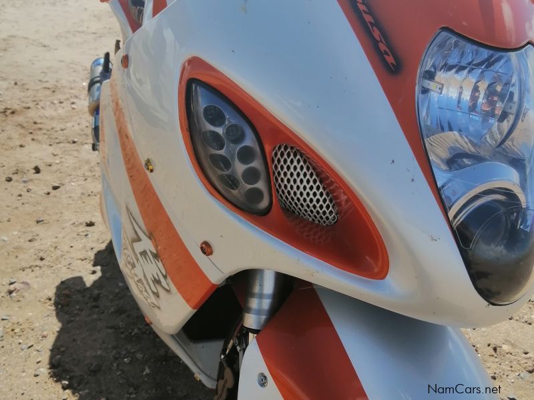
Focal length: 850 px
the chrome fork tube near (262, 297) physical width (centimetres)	4.8
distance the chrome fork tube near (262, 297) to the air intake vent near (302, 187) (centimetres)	19.5
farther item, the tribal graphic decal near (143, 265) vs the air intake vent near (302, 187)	tribal graphic decal
